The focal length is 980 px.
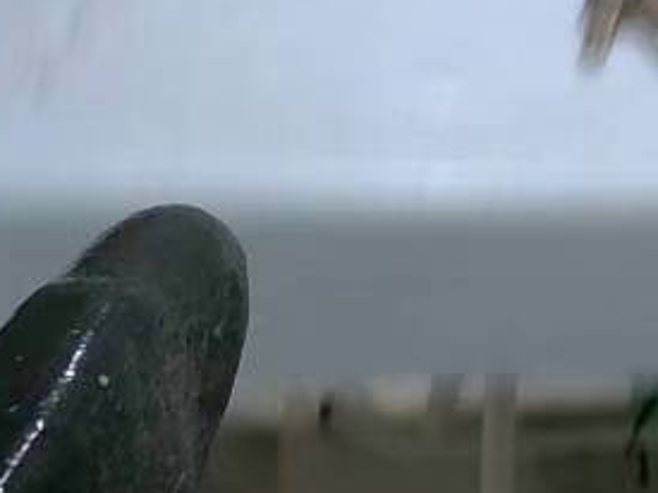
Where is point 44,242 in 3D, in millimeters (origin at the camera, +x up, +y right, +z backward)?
(1, -45, -166)

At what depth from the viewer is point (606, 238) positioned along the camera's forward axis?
0.167 metres

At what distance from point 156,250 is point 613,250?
10.0 cm

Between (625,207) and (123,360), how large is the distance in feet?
0.379

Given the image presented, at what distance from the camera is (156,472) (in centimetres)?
8.2

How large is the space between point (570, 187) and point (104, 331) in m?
0.112

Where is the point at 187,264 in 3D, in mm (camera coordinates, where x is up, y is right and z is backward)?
(-1, -12, -92)

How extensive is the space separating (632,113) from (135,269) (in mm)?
139

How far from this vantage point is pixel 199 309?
90 millimetres

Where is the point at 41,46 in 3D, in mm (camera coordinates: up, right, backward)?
(43, -60, -217)

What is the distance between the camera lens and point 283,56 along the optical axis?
0.219 metres

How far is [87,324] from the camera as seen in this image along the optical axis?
0.249 ft

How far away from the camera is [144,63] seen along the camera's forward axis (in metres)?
0.212

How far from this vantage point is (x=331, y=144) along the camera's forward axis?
7.19 inches

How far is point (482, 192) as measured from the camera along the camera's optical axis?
168 millimetres

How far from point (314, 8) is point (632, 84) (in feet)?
0.274

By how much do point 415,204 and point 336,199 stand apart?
1.3 centimetres

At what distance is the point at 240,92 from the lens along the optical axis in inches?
7.94
